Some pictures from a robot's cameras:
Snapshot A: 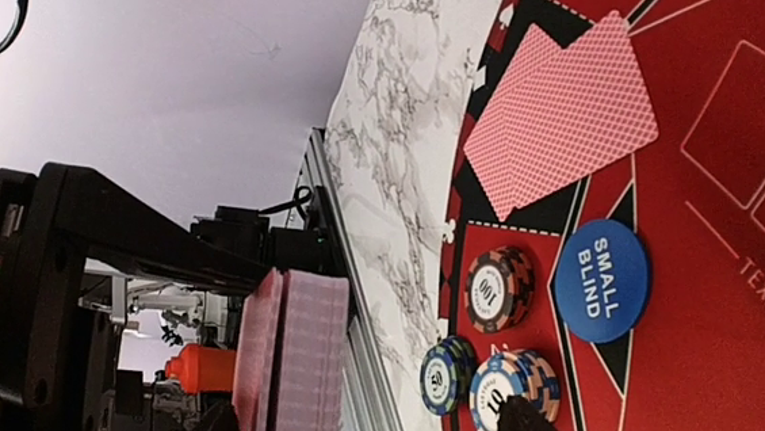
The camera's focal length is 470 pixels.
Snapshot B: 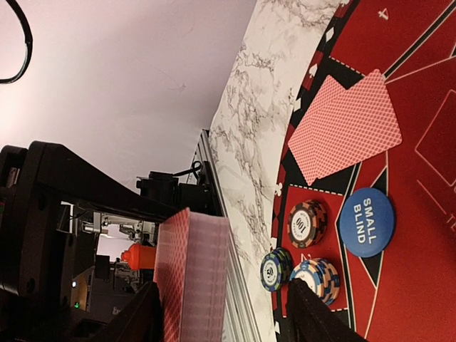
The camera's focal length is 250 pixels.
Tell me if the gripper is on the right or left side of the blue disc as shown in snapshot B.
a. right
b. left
b.
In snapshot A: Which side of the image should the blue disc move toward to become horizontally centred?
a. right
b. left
b.
